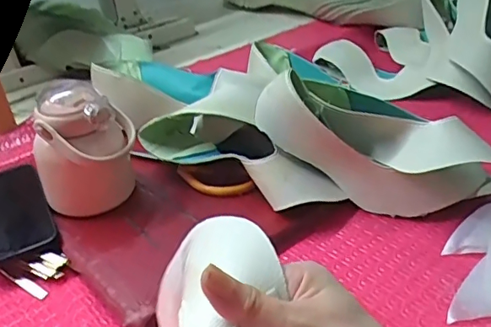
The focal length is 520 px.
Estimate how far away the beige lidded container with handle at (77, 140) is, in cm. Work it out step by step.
Edge pixels: (83, 80), (83, 217)
True size ≈ 14.4 cm
Size in the image = 217 − 80 = 137 px
Depth = focal length × true size / size in the image = 520 × 14.4 / 137 = 54.7 cm
